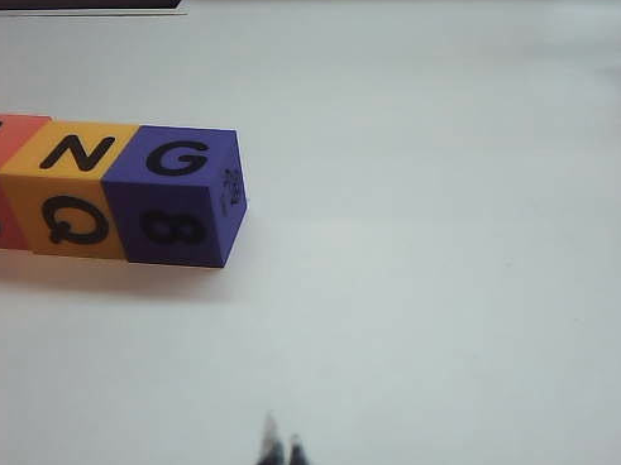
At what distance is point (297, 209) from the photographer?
334mm

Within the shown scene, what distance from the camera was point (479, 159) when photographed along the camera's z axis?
36.6cm

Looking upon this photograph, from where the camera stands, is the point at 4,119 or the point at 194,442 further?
the point at 4,119

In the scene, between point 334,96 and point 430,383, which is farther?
point 334,96

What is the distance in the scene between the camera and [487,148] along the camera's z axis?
0.376 m

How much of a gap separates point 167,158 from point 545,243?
0.656 ft

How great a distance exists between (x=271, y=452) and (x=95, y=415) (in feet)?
0.242

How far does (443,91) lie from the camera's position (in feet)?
1.447

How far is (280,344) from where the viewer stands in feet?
0.846

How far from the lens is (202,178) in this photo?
26.9cm

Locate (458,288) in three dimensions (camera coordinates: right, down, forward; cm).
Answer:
(7.3, 2.8, 27.9)

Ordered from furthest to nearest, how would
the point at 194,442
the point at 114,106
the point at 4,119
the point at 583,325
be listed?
1. the point at 114,106
2. the point at 4,119
3. the point at 583,325
4. the point at 194,442

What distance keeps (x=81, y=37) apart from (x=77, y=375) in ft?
1.302

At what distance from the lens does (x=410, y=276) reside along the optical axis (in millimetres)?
288

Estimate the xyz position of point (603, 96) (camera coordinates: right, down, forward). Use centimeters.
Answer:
(22.1, -10.3, 42.6)

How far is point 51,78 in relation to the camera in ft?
1.570

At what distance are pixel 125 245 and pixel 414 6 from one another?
0.422 metres

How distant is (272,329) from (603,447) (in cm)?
14.3

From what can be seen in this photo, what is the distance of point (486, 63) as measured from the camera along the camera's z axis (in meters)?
0.478

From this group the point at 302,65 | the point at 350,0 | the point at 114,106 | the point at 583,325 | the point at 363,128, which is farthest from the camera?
the point at 350,0

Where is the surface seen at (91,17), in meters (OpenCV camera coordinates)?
(-0.216, -0.214, 0.586)

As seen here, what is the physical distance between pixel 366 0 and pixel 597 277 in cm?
42.7

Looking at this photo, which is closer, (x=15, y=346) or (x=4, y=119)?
(x=15, y=346)
